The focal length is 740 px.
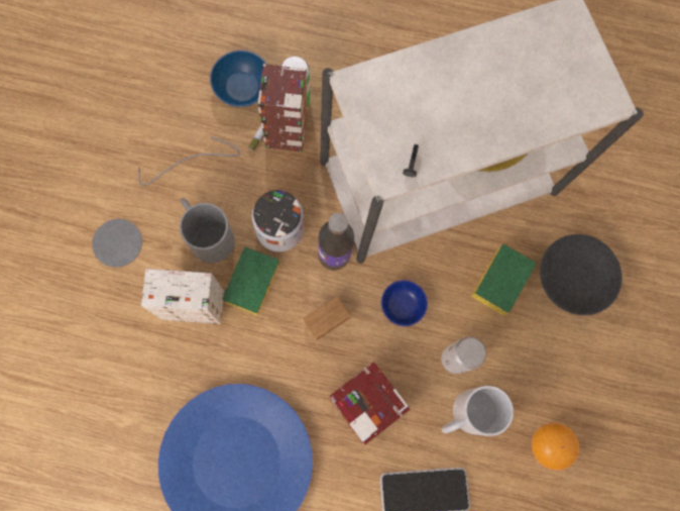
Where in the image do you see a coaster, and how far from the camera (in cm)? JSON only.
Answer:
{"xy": [117, 242], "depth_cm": 135.1}

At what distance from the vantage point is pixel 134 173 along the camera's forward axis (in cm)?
138.4

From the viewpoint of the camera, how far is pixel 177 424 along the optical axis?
127.0 centimetres

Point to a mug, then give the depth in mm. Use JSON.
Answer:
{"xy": [206, 231], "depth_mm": 1361}

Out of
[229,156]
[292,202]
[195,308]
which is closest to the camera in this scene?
[195,308]

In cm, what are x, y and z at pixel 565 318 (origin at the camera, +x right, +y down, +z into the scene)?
(40.9, 11.4, 135.4)

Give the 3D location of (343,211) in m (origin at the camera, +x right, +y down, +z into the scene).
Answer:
(0.006, -0.081, 1.374)

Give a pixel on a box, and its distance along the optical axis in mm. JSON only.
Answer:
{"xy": [368, 403], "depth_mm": 1240}

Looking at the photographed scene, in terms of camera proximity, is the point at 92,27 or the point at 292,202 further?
the point at 92,27

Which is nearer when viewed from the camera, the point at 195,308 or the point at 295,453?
the point at 195,308

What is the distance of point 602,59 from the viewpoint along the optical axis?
41.71 inches

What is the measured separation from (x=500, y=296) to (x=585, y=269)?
18.1 centimetres

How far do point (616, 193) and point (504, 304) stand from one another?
0.322 metres

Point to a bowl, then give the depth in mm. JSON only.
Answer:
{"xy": [580, 275], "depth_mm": 1368}

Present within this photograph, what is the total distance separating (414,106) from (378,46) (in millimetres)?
470

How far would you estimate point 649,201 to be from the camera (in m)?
1.408

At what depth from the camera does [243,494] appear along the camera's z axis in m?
1.265

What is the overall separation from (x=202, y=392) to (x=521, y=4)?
0.976 m

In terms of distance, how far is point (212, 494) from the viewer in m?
1.264

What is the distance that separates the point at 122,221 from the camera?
1.359m

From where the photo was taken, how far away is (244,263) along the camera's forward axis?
4.356 ft
